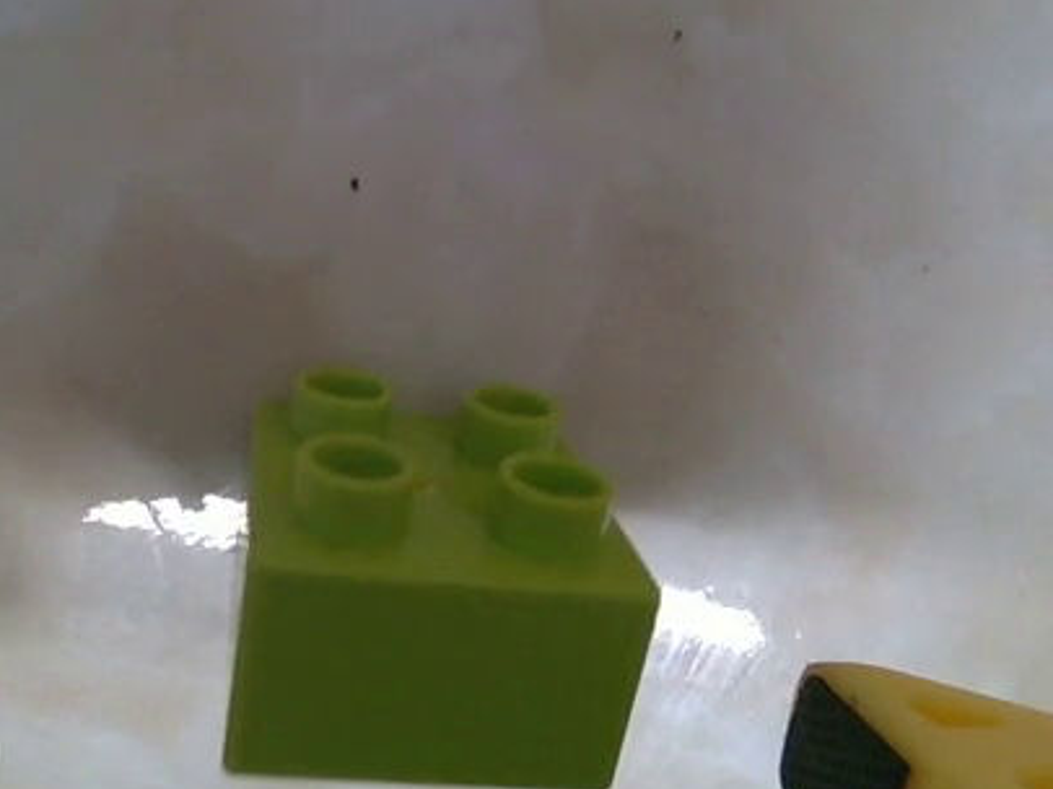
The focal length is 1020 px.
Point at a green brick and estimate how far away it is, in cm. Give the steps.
Pixel: (447, 624)
Edges: (244, 566), (657, 606)
Size in pixels = sqrt((657 - 244)**2 + (606 - 566)**2) = 415 px
Real size ~ 3.1 cm
Distance = focal length * real size / size in pixels = 1020 * 3.1 / 415 = 7.6 cm
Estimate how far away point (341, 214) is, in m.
0.097
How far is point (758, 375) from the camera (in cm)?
10.6
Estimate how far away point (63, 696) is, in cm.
11.1
